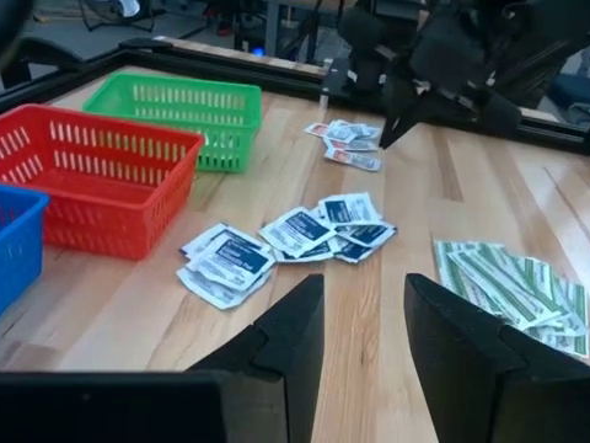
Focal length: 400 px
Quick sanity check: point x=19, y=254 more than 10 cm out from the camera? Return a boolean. true
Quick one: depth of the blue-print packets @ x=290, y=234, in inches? 13.0 in
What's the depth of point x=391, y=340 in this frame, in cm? 25.8 cm
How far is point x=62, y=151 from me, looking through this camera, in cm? 36.5 cm
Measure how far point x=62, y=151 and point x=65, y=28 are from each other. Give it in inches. 154.8 in
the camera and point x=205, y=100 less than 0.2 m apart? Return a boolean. false
